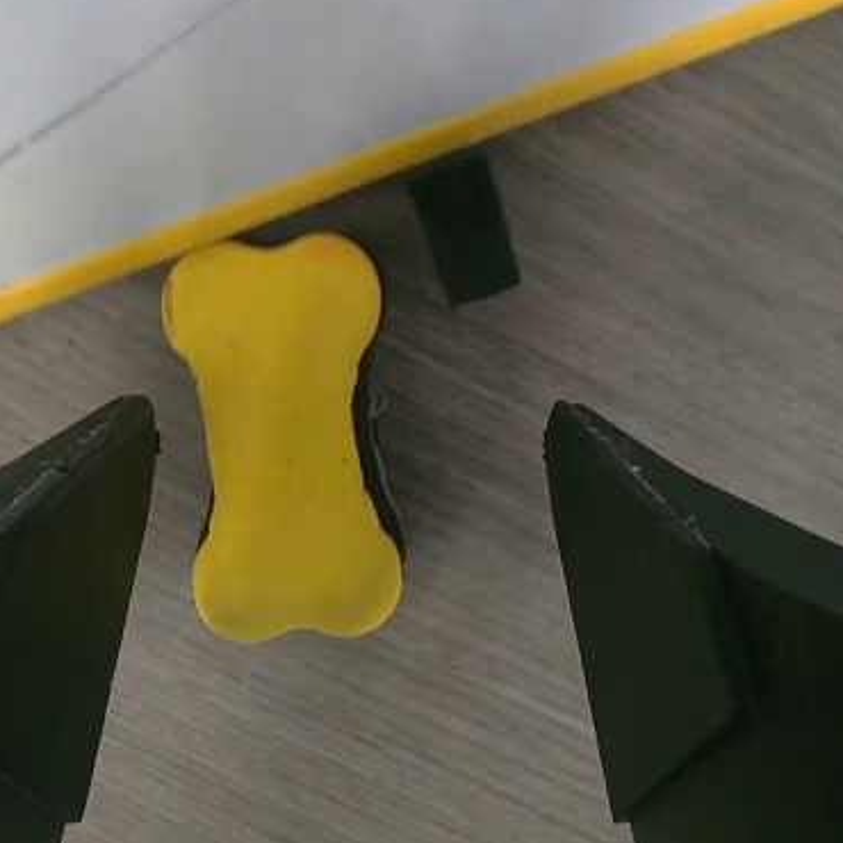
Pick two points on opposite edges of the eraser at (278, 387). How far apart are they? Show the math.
True span ≈ 6.8 cm
Endpoints: (267, 248), (298, 630)
Span in pixels = √((298 - 267)² + (630 - 248)²) = 383 px
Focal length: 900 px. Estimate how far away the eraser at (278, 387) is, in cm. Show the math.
Depth = focal length × true span / span in pixels = 900 × 6.8 / 383 = 16.0 cm
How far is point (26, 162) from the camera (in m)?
0.131
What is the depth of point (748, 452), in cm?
17.4
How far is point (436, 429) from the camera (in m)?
0.175
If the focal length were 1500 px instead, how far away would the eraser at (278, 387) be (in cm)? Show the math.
Depth = focal length × true span / span in pixels = 1500 × 6.8 / 383 = 26.6 cm
